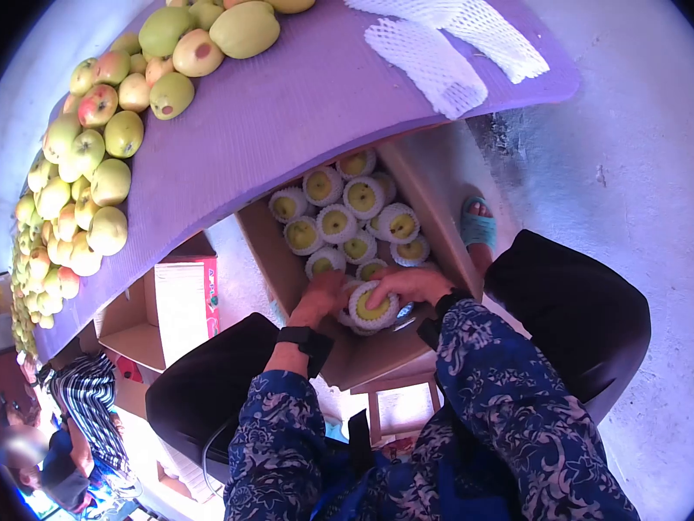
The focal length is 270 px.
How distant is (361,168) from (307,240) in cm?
18.2

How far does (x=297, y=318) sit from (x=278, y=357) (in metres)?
0.07

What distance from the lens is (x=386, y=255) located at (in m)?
0.61

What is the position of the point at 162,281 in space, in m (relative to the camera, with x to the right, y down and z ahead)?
(-0.409, 0.041, 0.485)

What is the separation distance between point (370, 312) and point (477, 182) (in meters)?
0.43

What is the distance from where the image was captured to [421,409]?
64.1 cm

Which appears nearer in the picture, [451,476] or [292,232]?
[451,476]

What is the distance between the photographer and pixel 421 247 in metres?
0.57

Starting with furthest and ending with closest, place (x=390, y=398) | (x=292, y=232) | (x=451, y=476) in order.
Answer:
(x=390, y=398)
(x=292, y=232)
(x=451, y=476)

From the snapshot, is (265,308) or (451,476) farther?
(265,308)

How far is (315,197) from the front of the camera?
55.7 centimetres

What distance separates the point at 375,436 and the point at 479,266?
1.500ft

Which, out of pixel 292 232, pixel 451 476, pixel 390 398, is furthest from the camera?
pixel 390 398

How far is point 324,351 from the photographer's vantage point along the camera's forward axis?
38.3 centimetres

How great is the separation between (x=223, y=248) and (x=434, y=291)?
2.021 feet

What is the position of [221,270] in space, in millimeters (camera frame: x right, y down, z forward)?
(-371, 27, 726)

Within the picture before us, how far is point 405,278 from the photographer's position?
38.3 centimetres

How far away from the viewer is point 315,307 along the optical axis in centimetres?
37.4

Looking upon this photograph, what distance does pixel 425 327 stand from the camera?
36.3 centimetres

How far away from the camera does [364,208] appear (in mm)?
517

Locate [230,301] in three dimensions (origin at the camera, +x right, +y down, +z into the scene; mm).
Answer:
(-342, 117, 722)

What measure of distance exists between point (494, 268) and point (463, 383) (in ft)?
0.89
